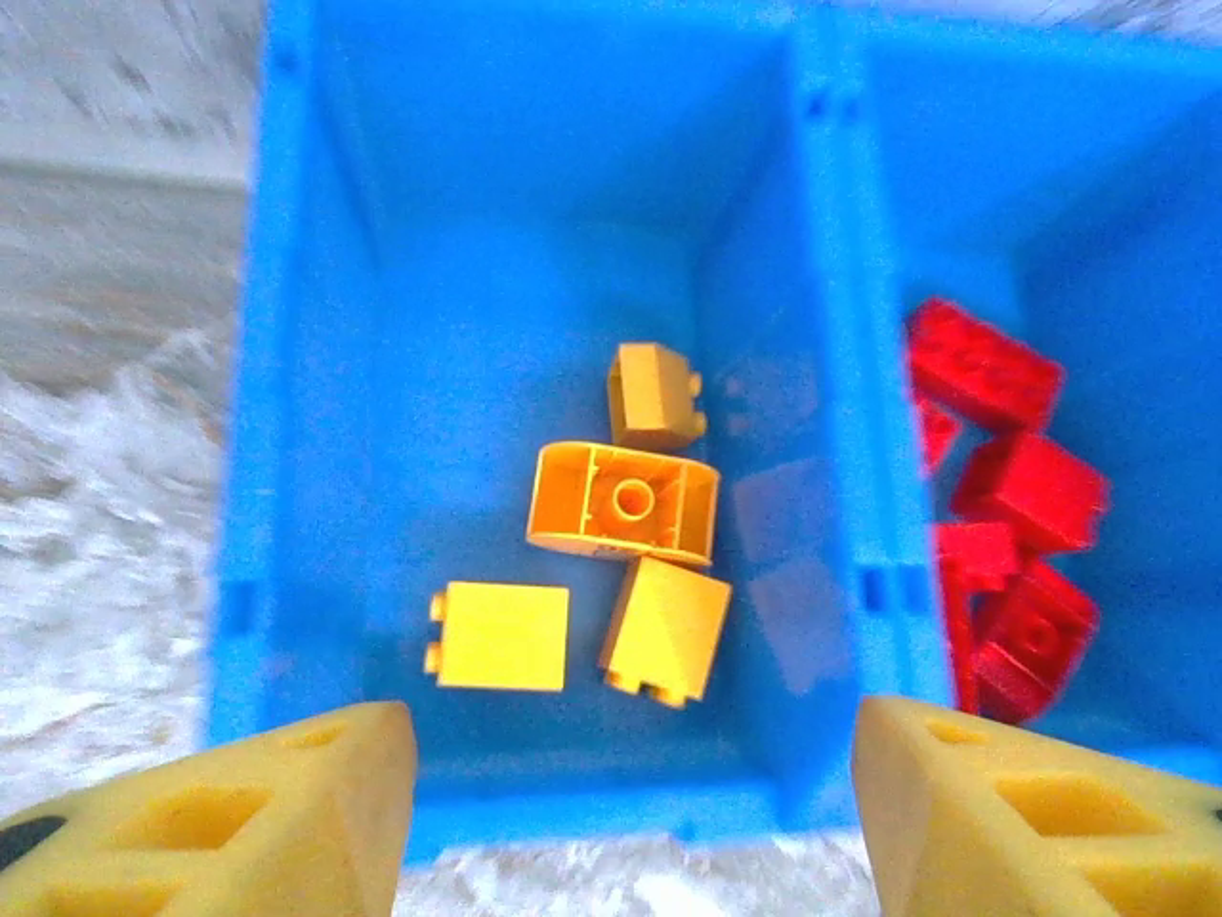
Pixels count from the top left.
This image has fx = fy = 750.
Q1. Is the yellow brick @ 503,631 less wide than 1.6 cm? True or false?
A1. False

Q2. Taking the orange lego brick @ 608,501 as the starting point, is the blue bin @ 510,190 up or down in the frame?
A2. up

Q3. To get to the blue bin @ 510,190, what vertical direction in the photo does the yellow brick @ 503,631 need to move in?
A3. up

